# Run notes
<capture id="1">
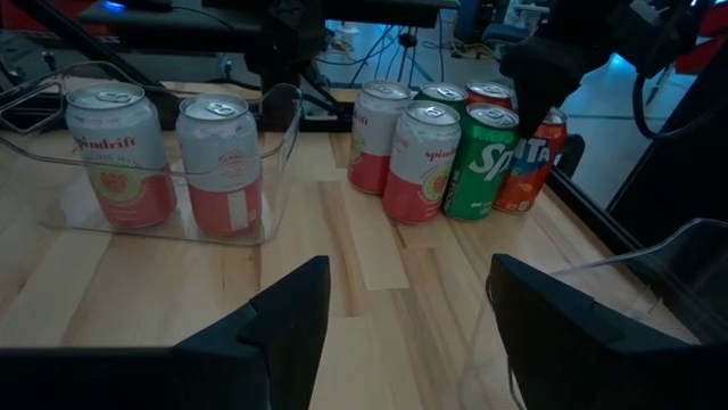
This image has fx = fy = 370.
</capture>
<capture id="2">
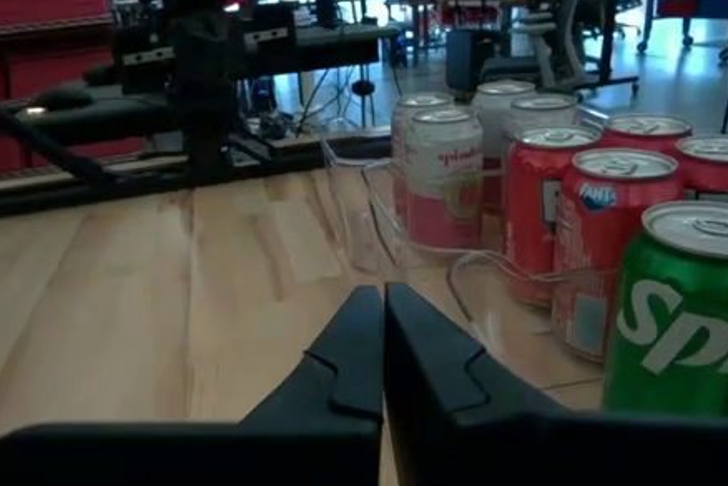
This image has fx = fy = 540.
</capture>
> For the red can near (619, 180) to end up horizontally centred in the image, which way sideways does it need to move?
left
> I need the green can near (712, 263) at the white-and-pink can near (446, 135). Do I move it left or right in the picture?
left
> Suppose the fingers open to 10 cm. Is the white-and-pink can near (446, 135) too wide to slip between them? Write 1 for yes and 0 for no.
0
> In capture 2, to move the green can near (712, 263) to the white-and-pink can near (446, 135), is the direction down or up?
up
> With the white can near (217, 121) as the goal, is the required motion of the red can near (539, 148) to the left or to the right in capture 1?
left
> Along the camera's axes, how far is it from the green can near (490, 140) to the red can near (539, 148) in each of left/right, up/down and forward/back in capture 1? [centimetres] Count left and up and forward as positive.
(-6.4, -0.3, 3.1)
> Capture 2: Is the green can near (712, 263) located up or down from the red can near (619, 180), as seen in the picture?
down
